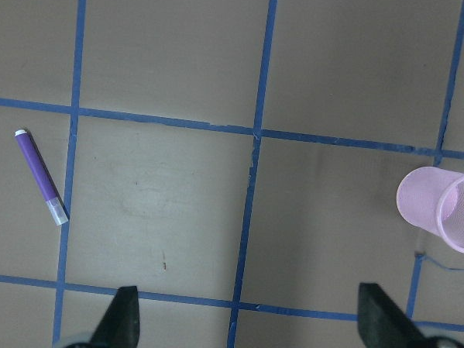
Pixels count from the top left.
Along the gripper's pointing direction, how far is the fingertip plane from the purple pen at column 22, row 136?
Answer:
About 310 millimetres.
How far is the purple pen laterally from where the fingertips are?
Answer:
I'd say 267 millimetres left.
Along the gripper frame's vertical axis, how far is the purple pen from where the gripper points?
Answer:
Nudge it 57 millimetres up.
